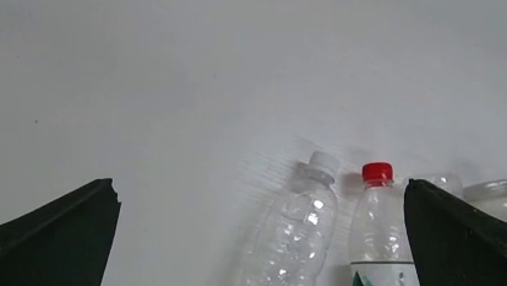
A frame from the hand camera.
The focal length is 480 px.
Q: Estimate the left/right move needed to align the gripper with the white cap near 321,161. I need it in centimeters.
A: 5 centimeters to the right
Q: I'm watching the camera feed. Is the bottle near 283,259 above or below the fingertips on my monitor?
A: below
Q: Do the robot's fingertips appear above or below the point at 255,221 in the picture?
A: above
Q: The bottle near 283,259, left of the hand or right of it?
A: right
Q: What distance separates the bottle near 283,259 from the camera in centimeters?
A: approx. 48 centimeters
